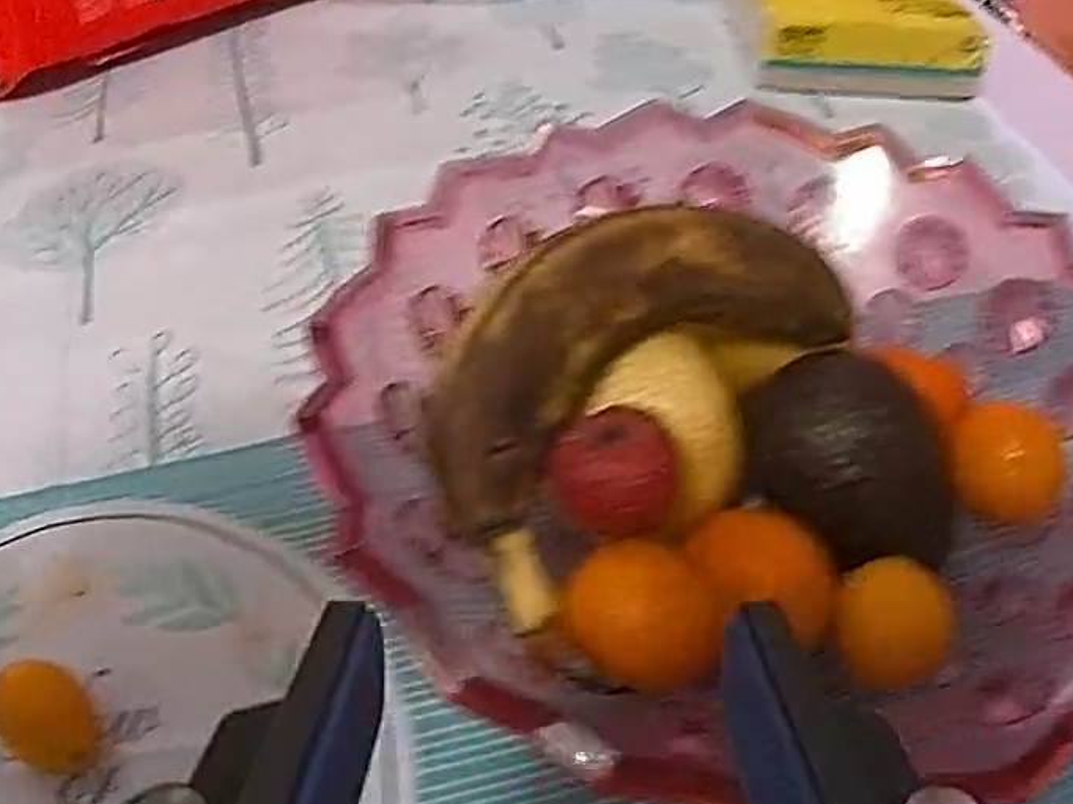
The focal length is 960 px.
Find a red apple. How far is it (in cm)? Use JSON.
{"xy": [612, 474], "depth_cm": 22.2}
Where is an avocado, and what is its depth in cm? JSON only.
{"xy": [856, 450], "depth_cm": 24.9}
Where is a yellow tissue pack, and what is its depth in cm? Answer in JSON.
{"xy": [864, 18], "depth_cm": 47.9}
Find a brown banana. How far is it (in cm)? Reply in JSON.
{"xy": [628, 277], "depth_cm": 24.1}
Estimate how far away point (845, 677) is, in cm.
24.3
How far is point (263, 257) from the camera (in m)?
0.406
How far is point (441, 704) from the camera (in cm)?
26.7
